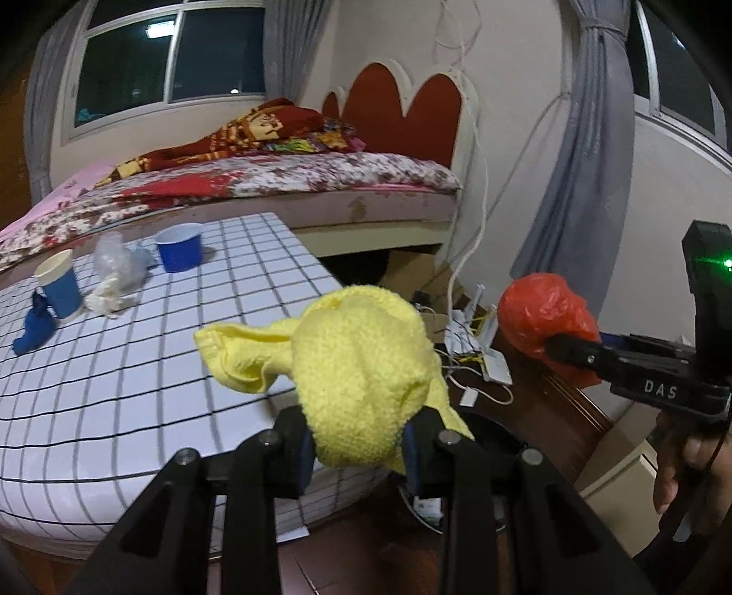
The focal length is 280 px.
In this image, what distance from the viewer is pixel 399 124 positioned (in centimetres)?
107.6

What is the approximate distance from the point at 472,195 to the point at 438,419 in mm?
1058

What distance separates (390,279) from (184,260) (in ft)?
2.720

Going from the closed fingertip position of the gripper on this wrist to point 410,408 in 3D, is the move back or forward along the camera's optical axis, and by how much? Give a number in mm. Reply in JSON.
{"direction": "back", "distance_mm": 38}

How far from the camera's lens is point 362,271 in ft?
3.693

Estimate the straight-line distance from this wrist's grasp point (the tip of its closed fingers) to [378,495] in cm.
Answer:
51.3

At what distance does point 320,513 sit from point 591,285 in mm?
714

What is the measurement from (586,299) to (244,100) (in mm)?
2240

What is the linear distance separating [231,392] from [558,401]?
3.229ft

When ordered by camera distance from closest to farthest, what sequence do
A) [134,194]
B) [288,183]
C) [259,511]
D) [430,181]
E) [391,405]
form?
[259,511]
[391,405]
[134,194]
[288,183]
[430,181]

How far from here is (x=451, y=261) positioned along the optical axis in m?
1.119

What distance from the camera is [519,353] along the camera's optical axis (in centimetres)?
87.8

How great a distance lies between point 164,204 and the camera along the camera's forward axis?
499 mm

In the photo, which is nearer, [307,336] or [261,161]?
[307,336]

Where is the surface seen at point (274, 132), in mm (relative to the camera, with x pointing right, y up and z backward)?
(-420, 904, -1162)

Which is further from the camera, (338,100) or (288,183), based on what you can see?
(338,100)

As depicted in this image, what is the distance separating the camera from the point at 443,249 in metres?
1.084

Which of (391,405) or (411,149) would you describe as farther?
(411,149)

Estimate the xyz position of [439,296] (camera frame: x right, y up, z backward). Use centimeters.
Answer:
(30.3, 5.6, -100.6)

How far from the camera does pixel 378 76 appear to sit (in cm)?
108.8

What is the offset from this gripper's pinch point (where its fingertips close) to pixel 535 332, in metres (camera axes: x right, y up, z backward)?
(0.115, 0.021, -0.025)

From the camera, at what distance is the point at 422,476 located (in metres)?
0.066

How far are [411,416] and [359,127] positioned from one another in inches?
64.74

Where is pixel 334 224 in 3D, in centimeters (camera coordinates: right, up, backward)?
(-6.5, 24.9, -76.5)

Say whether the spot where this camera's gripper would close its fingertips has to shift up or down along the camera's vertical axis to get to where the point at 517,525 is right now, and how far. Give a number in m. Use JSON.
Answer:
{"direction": "down", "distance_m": 0.020}

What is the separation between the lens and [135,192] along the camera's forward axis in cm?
44.6

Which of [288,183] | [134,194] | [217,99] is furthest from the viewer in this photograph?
[217,99]
